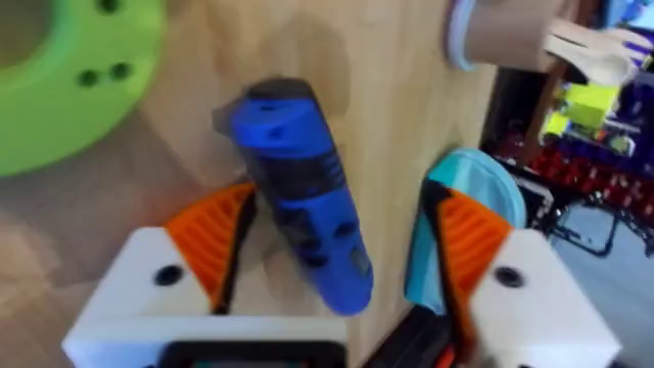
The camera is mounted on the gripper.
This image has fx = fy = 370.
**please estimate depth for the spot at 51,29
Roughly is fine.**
10 cm

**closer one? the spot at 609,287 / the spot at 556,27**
The spot at 556,27

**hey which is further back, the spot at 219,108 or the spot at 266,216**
The spot at 266,216

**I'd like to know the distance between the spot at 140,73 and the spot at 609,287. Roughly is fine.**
407 cm

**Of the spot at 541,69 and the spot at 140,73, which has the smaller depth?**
The spot at 140,73

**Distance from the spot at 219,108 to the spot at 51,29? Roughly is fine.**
7 cm

